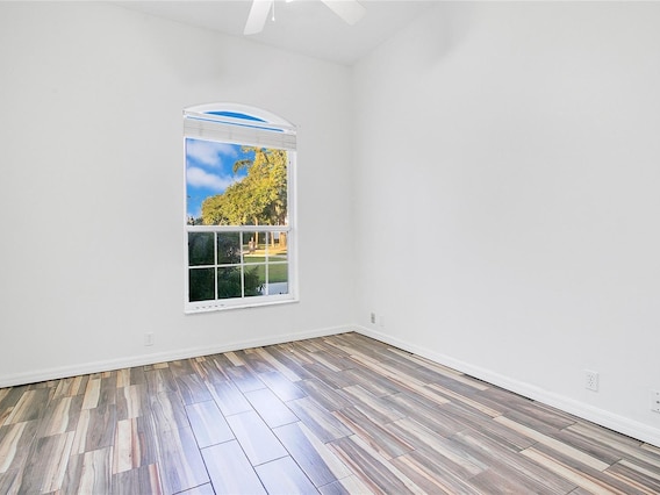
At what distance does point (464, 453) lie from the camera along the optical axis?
1.90 m

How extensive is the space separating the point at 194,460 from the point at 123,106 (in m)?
2.85

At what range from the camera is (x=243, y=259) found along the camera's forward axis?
395 centimetres

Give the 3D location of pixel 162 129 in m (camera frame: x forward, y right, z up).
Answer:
(3.41, -1.50, 1.05)

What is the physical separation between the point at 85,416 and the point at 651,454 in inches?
126

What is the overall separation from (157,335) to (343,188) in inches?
95.4

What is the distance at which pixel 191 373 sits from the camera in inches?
123

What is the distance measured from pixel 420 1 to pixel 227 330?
344 centimetres

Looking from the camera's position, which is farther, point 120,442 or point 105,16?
point 105,16

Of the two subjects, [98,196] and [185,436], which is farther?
[98,196]

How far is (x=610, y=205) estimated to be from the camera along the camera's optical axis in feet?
6.91

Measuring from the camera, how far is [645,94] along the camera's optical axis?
195 centimetres

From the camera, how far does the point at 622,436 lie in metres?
2.03

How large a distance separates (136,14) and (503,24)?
300 cm

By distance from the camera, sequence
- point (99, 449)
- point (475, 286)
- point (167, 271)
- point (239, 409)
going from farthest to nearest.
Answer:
point (167, 271) > point (475, 286) > point (239, 409) > point (99, 449)

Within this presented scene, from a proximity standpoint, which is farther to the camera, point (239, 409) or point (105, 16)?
point (105, 16)

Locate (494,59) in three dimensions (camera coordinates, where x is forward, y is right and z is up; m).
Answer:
(2.73, 1.20, 1.37)

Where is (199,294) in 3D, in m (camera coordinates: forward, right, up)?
(3.74, -1.28, -0.46)

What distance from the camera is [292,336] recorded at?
4.04 meters

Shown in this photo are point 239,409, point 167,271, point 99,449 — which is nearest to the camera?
point 99,449

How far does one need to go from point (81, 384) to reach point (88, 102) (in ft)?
7.32

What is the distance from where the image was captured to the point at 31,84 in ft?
9.69

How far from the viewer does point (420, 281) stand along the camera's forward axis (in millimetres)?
3486
